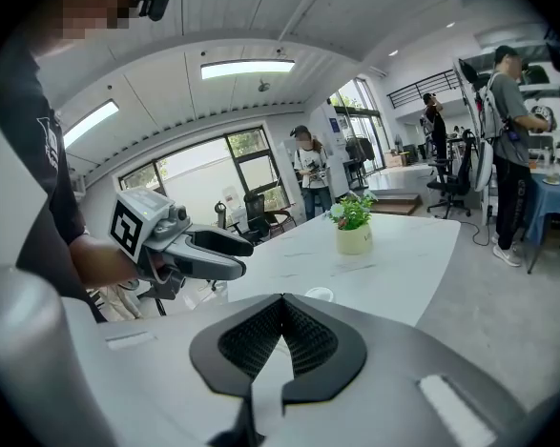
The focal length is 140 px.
Question: how far away is the spot at pixel [359, 108] from the camera in this shot
[feet]
Answer: 13.9

Question: how far away is the spot at pixel [326, 286] from the camera in this shot
[feet]
Answer: 1.1

Question: how far away is the spot at pixel [220, 189] from the camera in this shot
[feet]
Answer: 10.0

Question: how far away is the spot at pixel [383, 157] from the camera in this shot
[feet]
Answer: 16.2

